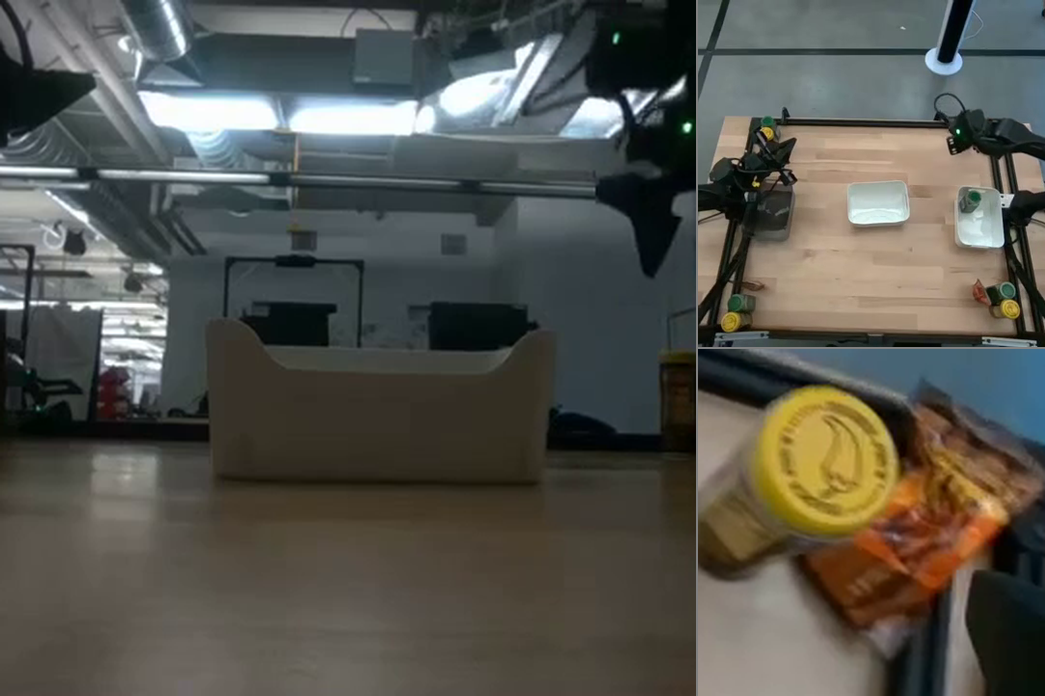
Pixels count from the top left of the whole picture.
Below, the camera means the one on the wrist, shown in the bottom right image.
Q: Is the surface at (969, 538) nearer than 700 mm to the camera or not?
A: Yep
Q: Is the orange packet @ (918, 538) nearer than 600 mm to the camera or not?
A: Yep
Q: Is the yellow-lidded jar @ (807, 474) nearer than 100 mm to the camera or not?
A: Nope
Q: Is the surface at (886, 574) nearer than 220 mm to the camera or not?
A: Nope
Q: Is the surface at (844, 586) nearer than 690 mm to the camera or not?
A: Yep
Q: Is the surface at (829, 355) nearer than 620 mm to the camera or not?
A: Nope
